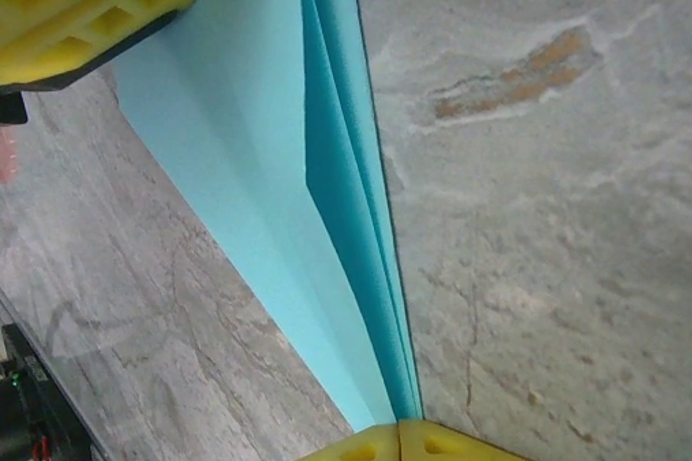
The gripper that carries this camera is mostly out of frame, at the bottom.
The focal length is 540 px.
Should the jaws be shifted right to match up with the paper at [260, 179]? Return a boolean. False
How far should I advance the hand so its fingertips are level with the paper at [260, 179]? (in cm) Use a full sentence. The along-axis distance from the fingertips to the paper at [260, 179] works out to 4.0 cm.
